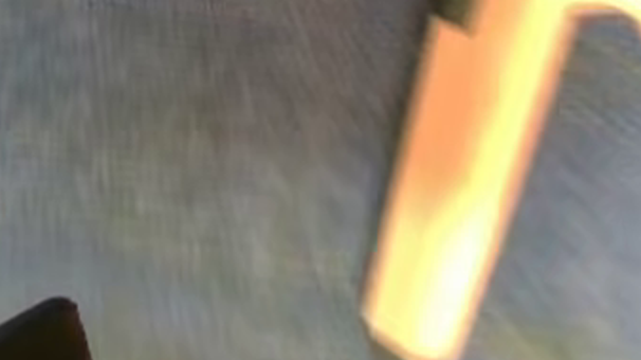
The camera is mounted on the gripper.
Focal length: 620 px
Q: Is the spot at pixel (150, 52) inside 2 in of the manipulator's finger tips? Answer yes or no.
A: No
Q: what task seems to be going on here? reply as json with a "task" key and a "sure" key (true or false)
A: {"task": "possibly moving toward or away from an object on a surface, too blurry to tell", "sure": false}
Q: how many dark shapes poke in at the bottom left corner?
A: just one
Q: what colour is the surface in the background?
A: it's a mottled, blurry grey.
